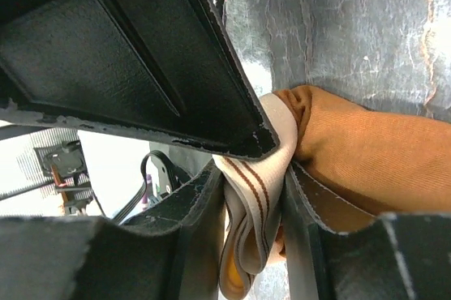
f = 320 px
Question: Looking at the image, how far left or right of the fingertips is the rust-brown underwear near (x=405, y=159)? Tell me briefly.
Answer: My estimate is 1.9 inches right.

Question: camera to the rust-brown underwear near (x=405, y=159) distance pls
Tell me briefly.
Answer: 3.9 inches or so.

